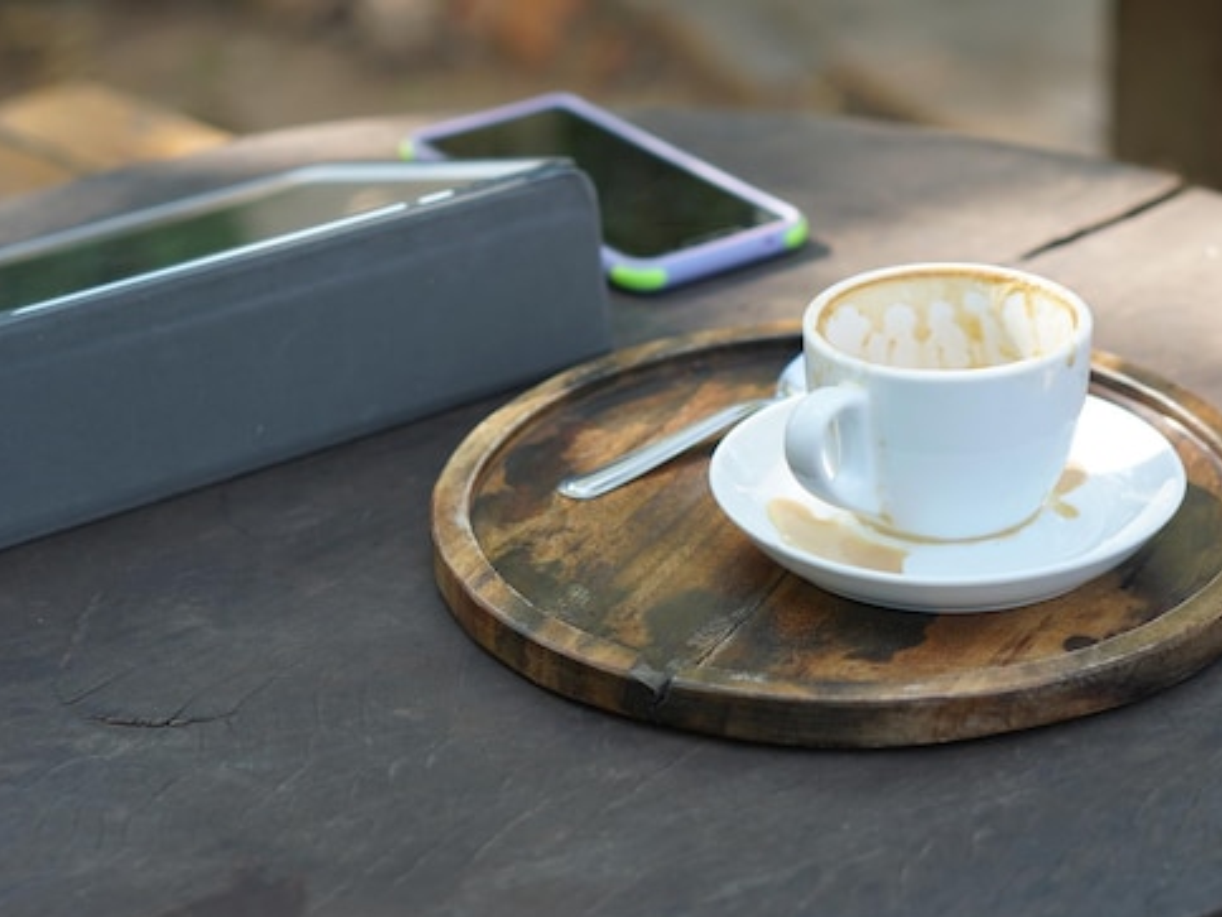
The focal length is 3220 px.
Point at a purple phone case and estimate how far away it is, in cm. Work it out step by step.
Position in the image: (670, 152)
Endpoints: (438, 122), (781, 253)
Apparent size = sqrt((781 - 438)^2 + (253 - 122)^2) = 367 px
Actual size: about 13.7 cm
Distance from the camera = focal length * actual size / apparent size = 3220 * 13.7 / 367 = 120.2 cm
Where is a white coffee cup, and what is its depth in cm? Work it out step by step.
Position in the image: (940, 397)
Endpoints: (788, 461), (1089, 334)
Apparent size = sqrt((1089 - 788)^2 + (461 - 334)^2) = 327 px
Actual size: about 9.5 cm
Distance from the camera = focal length * actual size / apparent size = 3220 * 9.5 / 327 = 93.5 cm
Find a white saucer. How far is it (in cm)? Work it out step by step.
Position in the image: (958, 569)
Endpoints: (730, 519), (1175, 509)
Apparent size = sqrt((1175 - 730)^2 + (519 - 509)^2) = 445 px
Actual size: about 13.2 cm
Distance from the camera = focal length * actual size / apparent size = 3220 * 13.2 / 445 = 95.5 cm
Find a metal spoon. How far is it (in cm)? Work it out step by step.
Position in the image: (677, 440)
Endpoints: (566, 496), (804, 375)
Apparent size = sqrt((804 - 566)^2 + (496 - 375)^2) = 267 px
Actual size: about 8.6 cm
Distance from the camera = focal length * actual size / apparent size = 3220 * 8.6 / 267 = 103.7 cm
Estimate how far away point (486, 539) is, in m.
1.005
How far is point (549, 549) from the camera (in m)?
0.997
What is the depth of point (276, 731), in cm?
93.4
